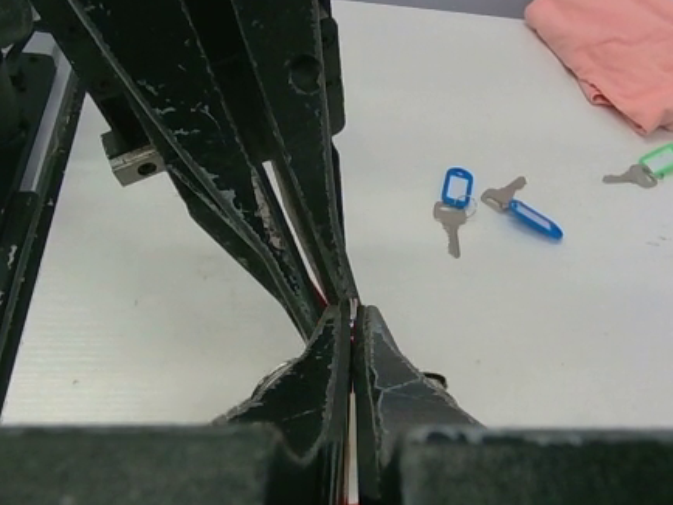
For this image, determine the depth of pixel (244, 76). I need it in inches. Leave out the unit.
5.5
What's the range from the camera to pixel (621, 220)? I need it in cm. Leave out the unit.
47.8
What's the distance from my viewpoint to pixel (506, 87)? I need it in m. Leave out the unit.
0.578
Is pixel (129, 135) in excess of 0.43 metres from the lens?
no
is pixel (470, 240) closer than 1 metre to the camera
yes
